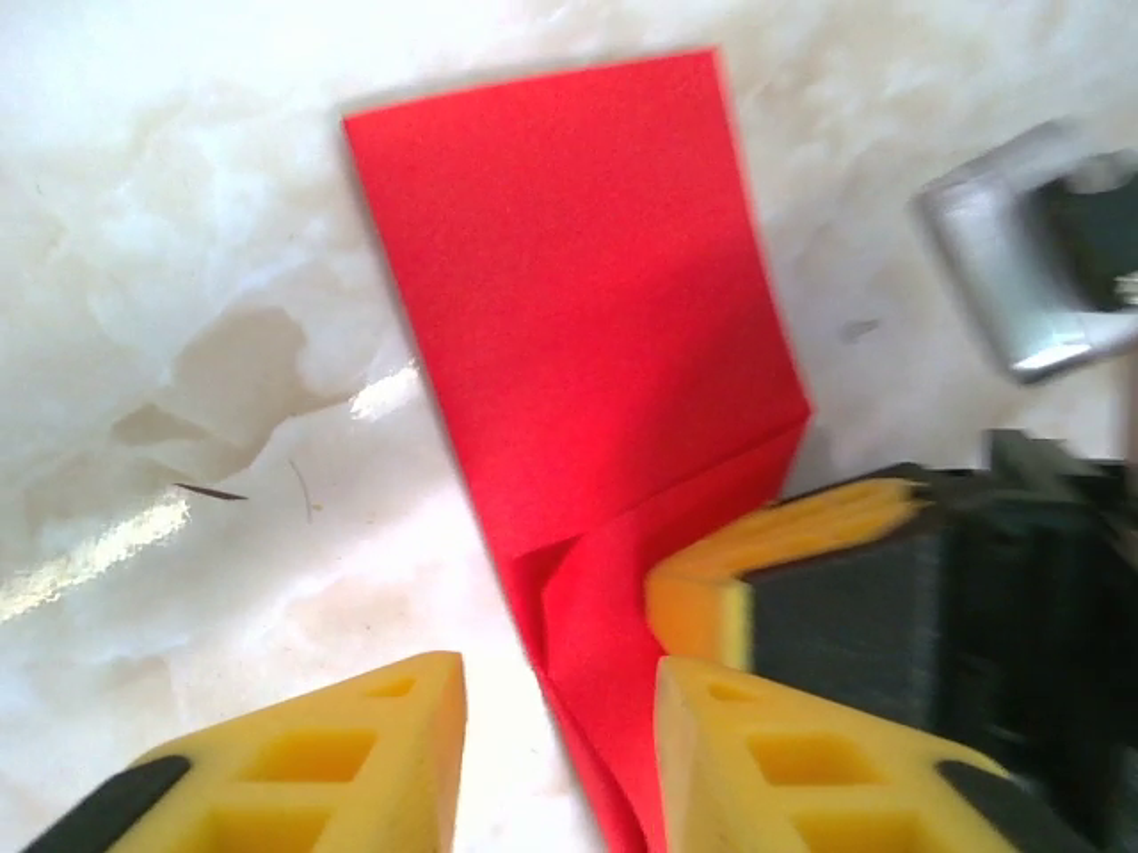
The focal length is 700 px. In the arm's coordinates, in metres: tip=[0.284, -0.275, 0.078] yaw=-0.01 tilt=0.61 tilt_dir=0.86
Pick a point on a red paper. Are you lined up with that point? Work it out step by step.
Red paper: pixel (562, 214)
Where the gripper would land if lowered vertically: (437, 587)
Offset right in the image ≈ 0.027 m
Offset up in the image ≈ 0.085 m
Image right, in the arm's axes = (cos(yaw), sin(yaw)) = (cos(-0.01), sin(-0.01)) = (1.000, -0.010)
Image up, in the arm's axes = (-sin(yaw), cos(yaw)) = (0.010, 1.000)
Move = offset right * image right + offset up * image up = 0.027 * (1.000, -0.010) + 0.085 * (0.010, 1.000) = (0.028, 0.085) m
Goal = tip + move = (0.284, -0.275) + (0.028, 0.085) = (0.312, -0.190) m
Distance to move = sqrt(0.028^2 + 0.085^2) = 0.089 m
Lined up (within 0.02 m)? 0.089 >= 0.02, so no
